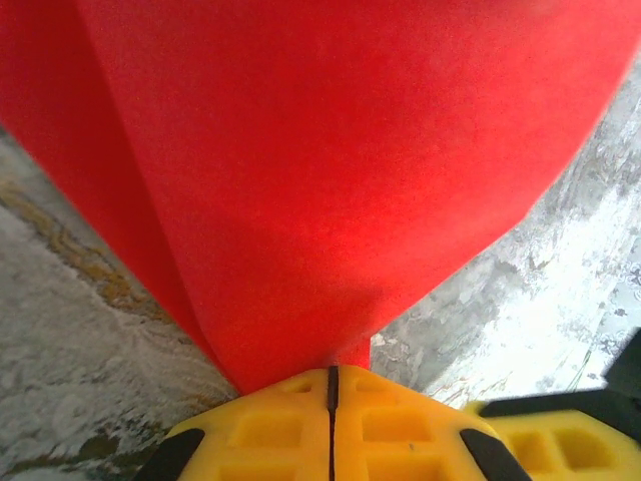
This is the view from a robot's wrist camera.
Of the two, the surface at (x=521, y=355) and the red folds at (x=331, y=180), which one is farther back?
the surface at (x=521, y=355)

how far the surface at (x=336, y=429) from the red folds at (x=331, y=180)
4.1 centimetres

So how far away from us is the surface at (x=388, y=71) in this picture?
6.8 centimetres

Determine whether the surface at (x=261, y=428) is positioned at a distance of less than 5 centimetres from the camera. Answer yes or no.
no

